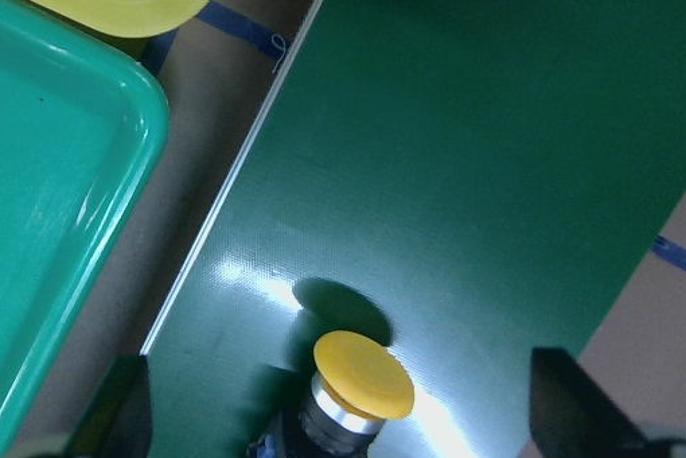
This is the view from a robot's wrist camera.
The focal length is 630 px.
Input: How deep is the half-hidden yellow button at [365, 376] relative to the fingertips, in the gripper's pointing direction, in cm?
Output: 5.3 centimetres.
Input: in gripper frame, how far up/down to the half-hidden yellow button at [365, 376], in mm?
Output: Down: 30 millimetres.
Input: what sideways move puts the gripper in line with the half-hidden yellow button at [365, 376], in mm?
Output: Right: 14 millimetres.
